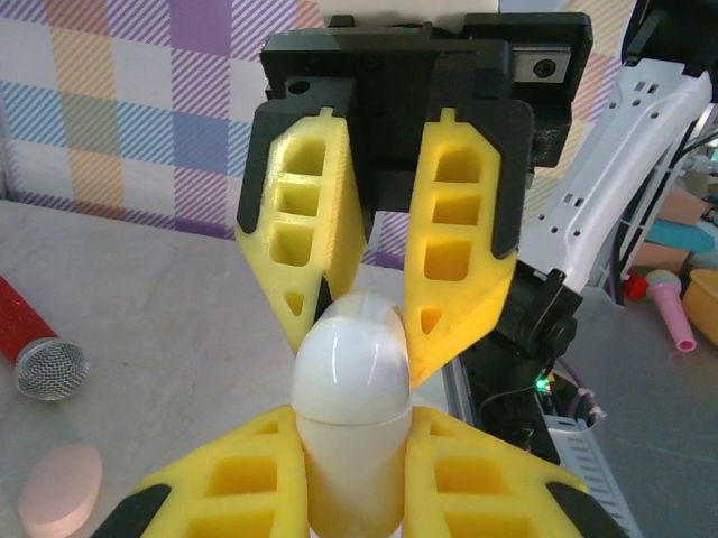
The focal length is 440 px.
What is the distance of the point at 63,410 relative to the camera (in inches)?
14.26

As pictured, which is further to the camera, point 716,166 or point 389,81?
point 716,166

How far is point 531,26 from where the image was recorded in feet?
0.40

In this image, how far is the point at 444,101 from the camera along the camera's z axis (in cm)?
11.0

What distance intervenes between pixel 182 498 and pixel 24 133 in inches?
33.72

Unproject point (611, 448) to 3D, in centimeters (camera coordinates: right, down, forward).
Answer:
(25.6, 17.6, 43.1)

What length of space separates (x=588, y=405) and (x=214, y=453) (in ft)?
1.63

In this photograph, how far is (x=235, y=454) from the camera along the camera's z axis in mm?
68

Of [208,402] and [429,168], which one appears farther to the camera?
[208,402]

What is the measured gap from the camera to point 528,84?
13.3 cm

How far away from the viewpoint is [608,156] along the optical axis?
0.37 m

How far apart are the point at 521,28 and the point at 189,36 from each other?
633 millimetres

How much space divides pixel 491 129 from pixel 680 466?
1.575ft

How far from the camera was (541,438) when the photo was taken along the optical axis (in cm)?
40.5

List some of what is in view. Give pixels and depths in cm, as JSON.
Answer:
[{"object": "white case", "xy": [348, 381], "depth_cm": 7.0}]

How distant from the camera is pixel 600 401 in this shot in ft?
1.60

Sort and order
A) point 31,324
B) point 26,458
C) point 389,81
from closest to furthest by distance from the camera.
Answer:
point 389,81
point 26,458
point 31,324

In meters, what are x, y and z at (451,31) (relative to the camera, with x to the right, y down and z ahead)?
(0.031, -0.074, 0.135)
